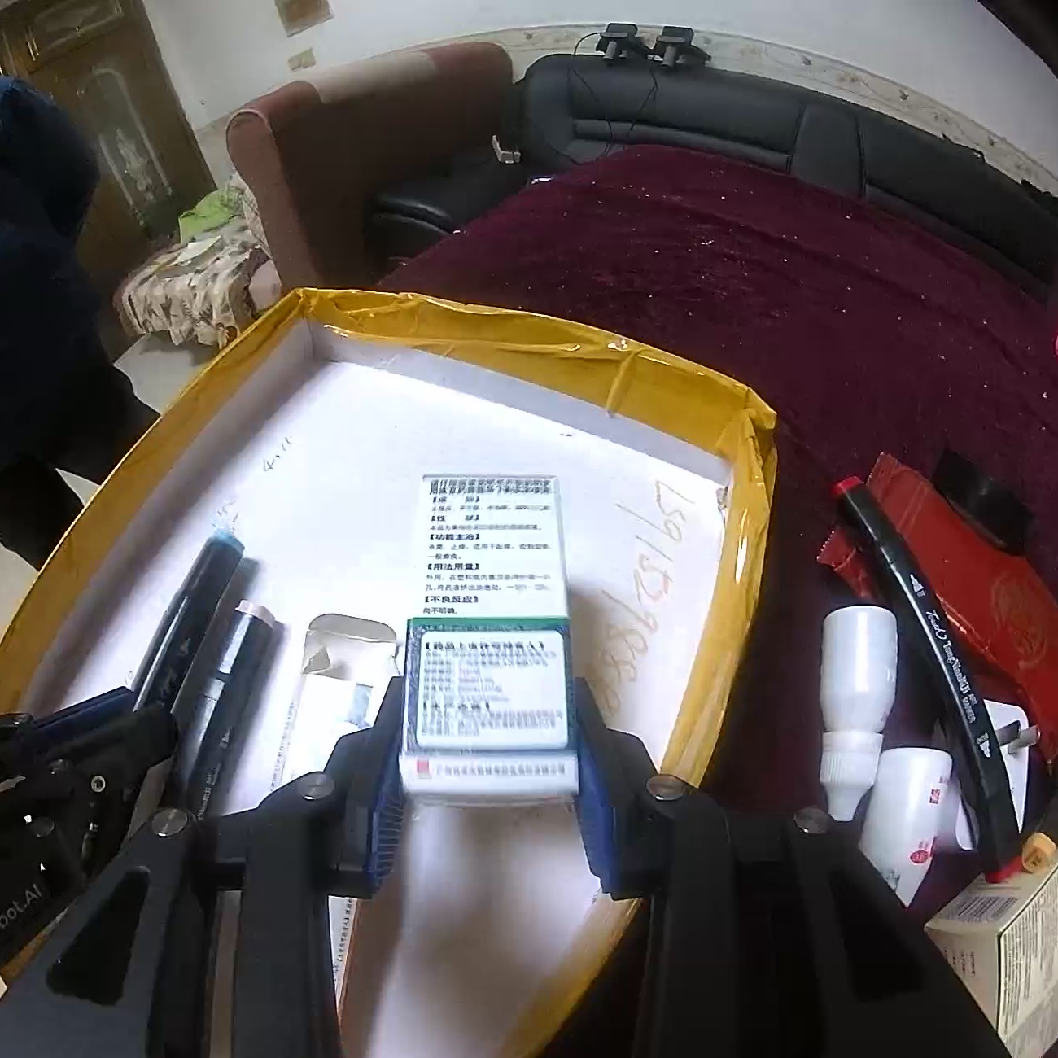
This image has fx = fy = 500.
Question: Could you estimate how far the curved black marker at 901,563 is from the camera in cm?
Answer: 11.6 cm

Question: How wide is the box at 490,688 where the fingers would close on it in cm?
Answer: 3.4 cm

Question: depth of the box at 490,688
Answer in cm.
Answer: 9.6 cm

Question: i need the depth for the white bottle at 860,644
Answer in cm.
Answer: 11.3 cm

